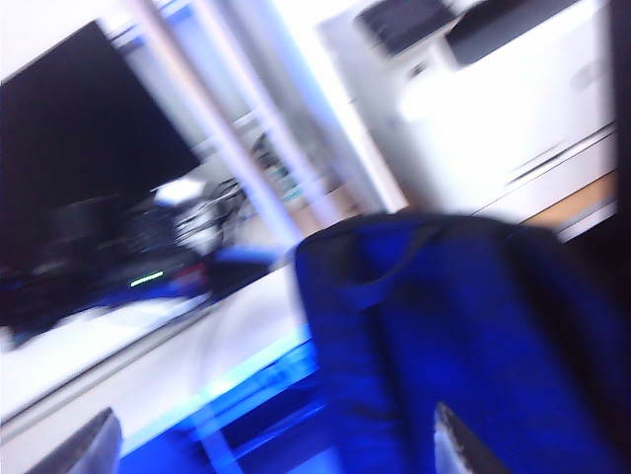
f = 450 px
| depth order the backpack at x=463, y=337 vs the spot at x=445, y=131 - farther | the spot at x=445, y=131 |
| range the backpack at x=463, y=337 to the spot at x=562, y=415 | 9.0 cm |
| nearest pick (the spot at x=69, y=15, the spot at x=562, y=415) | the spot at x=562, y=415 |
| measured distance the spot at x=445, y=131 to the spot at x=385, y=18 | 14.3 cm |
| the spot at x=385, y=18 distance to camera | 49.2 cm |
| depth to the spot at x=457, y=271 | 37.6 cm |
